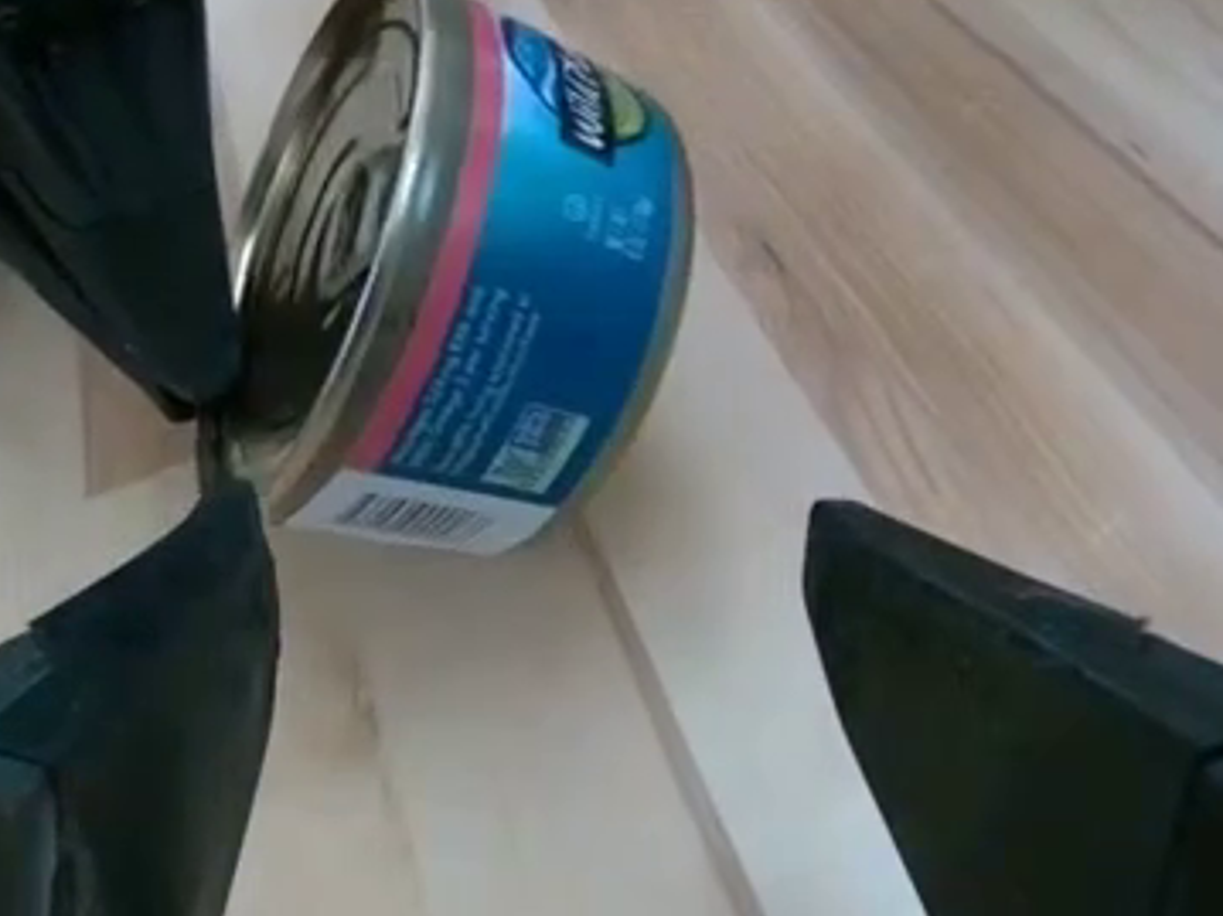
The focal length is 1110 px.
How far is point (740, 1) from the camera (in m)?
0.266
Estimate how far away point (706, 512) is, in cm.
18.4
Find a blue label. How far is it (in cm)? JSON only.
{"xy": [526, 393], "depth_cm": 13.7}
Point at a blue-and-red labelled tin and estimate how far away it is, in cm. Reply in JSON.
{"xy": [468, 212], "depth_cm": 12.7}
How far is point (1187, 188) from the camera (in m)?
0.199
